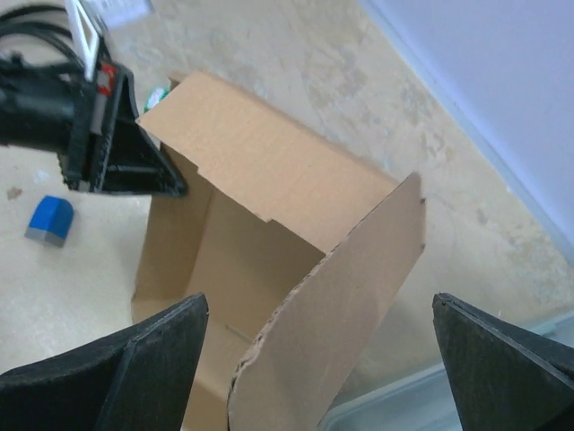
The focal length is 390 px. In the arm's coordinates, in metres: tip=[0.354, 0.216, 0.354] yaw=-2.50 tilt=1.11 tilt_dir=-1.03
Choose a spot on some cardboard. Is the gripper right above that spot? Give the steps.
Cardboard: at (238, 246)
Where the gripper would land: (268, 320)
Gap right in the picture ≈ -0.039 m
Gap up in the picture ≈ 0.070 m
Picture right, in the arm's axes = (cos(yaw), sin(yaw)) = (cos(-2.50), sin(-2.50)) = (-0.801, -0.598)
Picture up, in the arm's axes = (-sin(yaw), cos(yaw)) = (0.598, -0.801)
Move = gap right · picture right + gap up · picture up = -0.039 · (-0.801, -0.598) + 0.070 · (0.598, -0.801) = (0.073, -0.033) m
Target = tip + move = (0.354, 0.216) + (0.073, -0.033) = (0.427, 0.183) m
Length of the move = √(0.073² + (-0.033)²) = 0.080 m
Lined up (within 0.02 m)? 0.080 ≥ 0.02, so no
